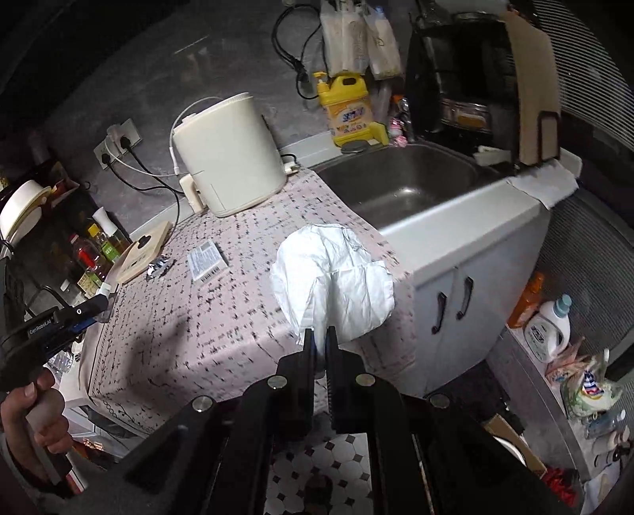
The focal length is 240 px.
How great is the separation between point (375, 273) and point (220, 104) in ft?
1.51

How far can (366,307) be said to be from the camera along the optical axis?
0.13 metres

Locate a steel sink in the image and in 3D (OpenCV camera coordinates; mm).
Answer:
(408, 186), at (264, -244, 637)

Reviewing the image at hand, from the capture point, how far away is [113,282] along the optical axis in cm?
54.0

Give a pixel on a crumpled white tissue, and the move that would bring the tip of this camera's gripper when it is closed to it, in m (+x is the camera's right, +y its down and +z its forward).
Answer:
(333,281), offset (0.008, -0.031, -0.001)

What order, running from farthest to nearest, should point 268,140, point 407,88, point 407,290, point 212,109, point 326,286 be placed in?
point 407,88
point 268,140
point 212,109
point 407,290
point 326,286

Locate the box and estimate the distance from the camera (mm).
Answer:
(207, 262), 395 mm

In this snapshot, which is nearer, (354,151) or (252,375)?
(252,375)

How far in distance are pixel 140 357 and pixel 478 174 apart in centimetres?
71.8

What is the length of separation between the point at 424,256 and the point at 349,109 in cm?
52.8

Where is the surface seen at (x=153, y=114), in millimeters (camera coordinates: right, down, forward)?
(-476, -459, 481)

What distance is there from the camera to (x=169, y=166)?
602 millimetres

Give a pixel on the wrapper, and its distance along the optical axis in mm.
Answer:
(159,267), 462 mm

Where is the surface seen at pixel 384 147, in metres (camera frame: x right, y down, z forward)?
(0.185, -0.341, 0.589)

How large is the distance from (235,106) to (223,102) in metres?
0.03

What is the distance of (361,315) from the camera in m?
0.14

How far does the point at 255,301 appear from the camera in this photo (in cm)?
32.5

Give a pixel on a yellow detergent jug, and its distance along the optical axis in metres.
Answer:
[349, 111], 0.581 metres

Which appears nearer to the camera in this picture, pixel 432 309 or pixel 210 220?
pixel 432 309

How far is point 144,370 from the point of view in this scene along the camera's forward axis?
0.29m

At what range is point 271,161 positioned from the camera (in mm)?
499

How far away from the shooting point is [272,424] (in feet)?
0.20
